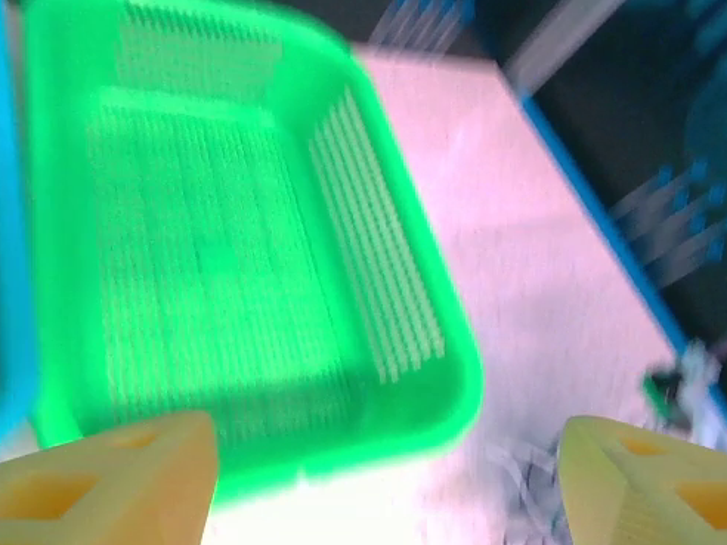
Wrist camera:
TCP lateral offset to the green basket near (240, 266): 11.5 centimetres left
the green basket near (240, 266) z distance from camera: 44.7 centimetres
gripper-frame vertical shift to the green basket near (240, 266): 15.4 centimetres down
